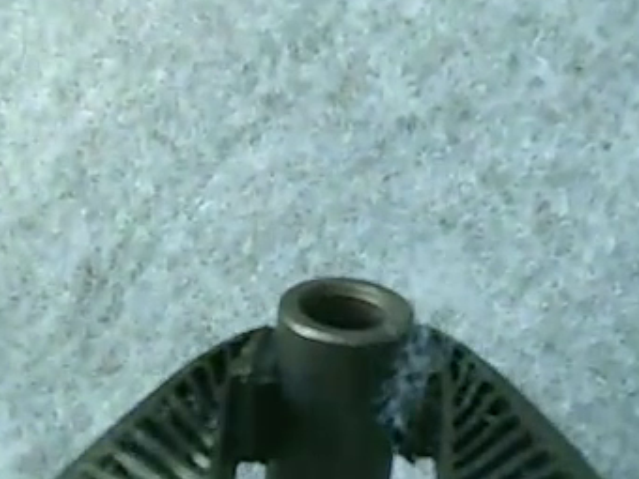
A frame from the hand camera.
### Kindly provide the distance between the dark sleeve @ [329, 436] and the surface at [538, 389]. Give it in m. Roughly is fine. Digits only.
0.05

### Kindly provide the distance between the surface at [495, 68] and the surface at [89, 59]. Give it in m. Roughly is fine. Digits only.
0.09

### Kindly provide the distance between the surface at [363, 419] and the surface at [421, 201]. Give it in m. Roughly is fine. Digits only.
0.06

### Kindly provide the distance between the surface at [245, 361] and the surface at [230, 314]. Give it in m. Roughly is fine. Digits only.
0.06

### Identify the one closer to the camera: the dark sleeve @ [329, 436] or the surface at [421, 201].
dark sleeve @ [329, 436]

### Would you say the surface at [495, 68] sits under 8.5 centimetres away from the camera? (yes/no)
No

